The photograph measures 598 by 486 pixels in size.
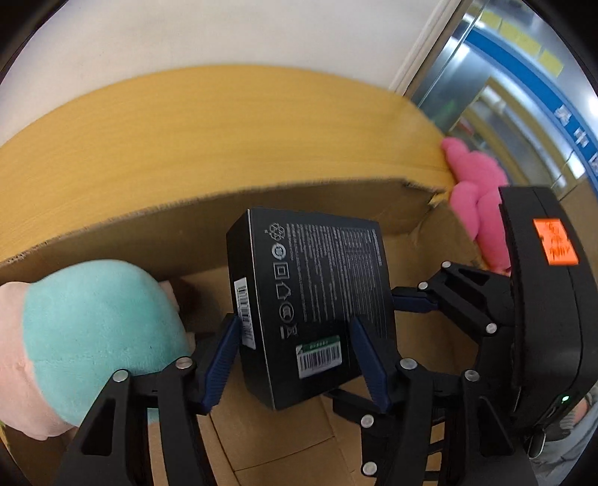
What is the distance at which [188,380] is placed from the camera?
0.068 m

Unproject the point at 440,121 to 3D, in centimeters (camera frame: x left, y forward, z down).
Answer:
(-51.3, 58.7, -48.6)

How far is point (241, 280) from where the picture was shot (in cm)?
10.8

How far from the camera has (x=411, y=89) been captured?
22.69 inches

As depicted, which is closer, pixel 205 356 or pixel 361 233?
pixel 205 356

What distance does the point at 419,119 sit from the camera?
51.5 cm

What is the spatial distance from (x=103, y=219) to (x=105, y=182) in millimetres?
56

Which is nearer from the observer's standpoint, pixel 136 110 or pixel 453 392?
pixel 453 392

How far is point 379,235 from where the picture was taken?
0.148 m

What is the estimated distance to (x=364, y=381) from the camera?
16.8 centimetres

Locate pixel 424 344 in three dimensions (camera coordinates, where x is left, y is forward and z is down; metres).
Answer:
(-0.134, 0.199, 0.089)

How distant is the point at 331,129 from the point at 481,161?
0.317 metres

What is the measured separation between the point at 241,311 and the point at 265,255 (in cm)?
3.1

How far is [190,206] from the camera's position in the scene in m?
0.117

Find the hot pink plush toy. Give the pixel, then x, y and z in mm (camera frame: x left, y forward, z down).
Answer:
(475, 191), at (-315, 298, -117)

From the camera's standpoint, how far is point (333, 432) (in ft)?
0.473

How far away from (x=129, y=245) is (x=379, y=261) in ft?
0.528

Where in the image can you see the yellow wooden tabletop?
[187,131]

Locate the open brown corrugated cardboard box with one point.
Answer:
(336, 209)

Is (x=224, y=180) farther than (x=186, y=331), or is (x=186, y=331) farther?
(x=224, y=180)
